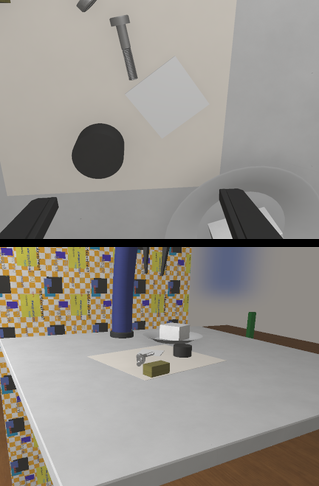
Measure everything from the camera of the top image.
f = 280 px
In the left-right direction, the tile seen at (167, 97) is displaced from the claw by 2 cm to the right.
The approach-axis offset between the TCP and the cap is 19 cm.
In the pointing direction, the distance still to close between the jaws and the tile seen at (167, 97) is 23 cm.
